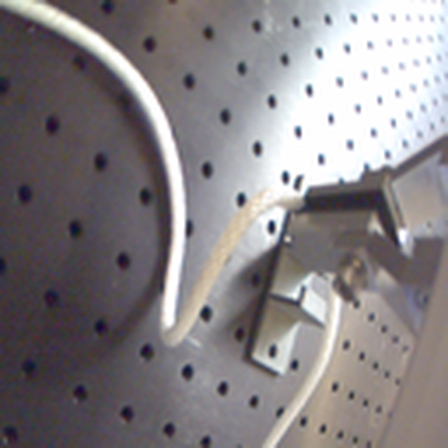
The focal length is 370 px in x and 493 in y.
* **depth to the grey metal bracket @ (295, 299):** 18.9 cm
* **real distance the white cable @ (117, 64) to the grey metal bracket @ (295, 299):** 12.3 cm
